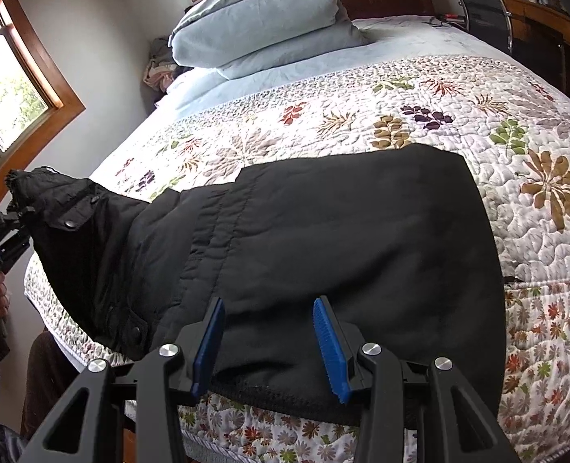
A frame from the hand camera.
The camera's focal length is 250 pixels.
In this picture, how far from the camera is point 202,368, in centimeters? It's roughly 6.8 cm from the lens.
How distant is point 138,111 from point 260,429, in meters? Roughly 2.221 m.
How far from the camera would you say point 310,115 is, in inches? I'd estimate 18.0 in.
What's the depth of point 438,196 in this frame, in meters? It's roughly 0.154 m from the lens.
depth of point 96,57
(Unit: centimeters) 115.7 cm, roughly.
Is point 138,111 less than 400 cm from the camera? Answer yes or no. yes
